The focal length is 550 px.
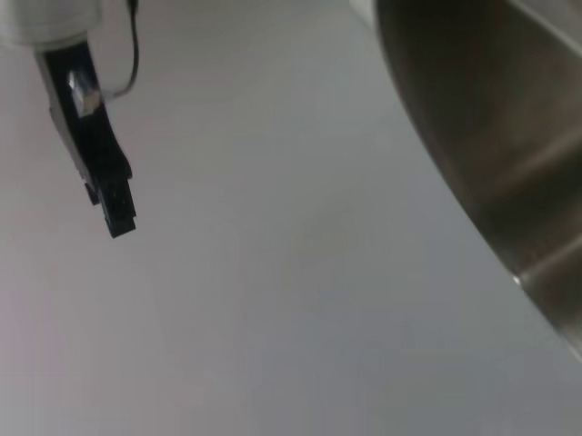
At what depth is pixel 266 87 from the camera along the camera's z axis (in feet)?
1.448

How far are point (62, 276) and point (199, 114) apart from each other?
0.163m

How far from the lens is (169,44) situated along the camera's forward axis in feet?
1.436

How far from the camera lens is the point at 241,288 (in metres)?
0.432

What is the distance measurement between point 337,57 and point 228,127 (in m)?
0.104

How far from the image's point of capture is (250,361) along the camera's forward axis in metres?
0.428

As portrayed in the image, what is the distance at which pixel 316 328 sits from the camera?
0.433 meters

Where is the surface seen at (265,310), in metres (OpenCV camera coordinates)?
(-0.015, 0.070, 0.432)

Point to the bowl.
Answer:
[491, 137]

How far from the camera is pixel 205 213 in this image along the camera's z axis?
433 millimetres

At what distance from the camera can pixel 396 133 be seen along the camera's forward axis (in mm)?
445

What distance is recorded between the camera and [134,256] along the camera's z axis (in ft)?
1.403

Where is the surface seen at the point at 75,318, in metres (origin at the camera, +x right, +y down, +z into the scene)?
(-0.159, 0.075, 0.424)

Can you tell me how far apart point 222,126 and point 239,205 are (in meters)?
0.064

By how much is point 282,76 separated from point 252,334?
0.205 m
